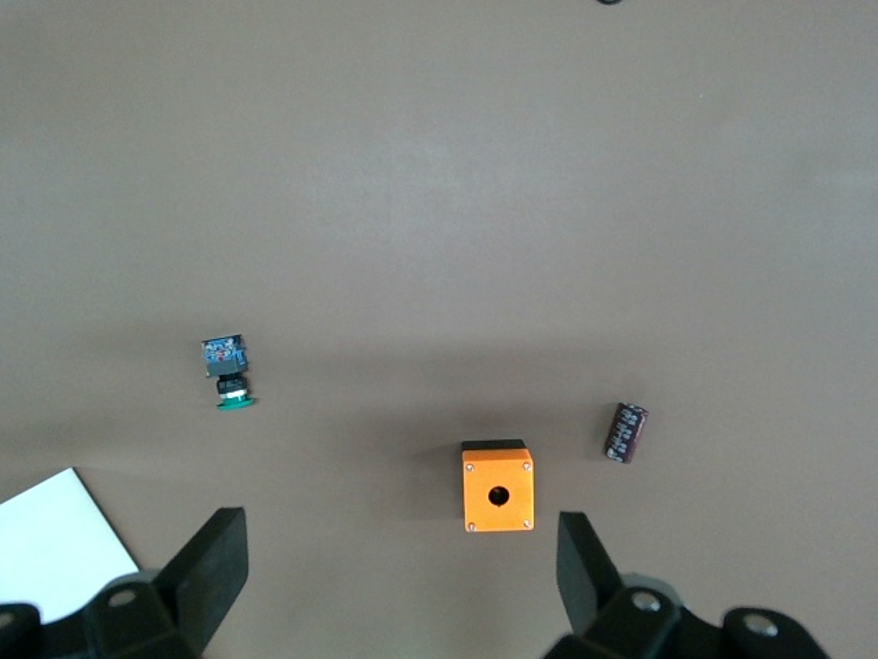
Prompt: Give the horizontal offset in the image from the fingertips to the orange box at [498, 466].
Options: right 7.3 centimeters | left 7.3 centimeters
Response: right 7.3 centimeters

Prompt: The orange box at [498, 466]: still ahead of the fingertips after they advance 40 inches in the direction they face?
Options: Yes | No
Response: No

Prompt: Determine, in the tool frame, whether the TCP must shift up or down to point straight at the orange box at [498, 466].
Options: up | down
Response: down

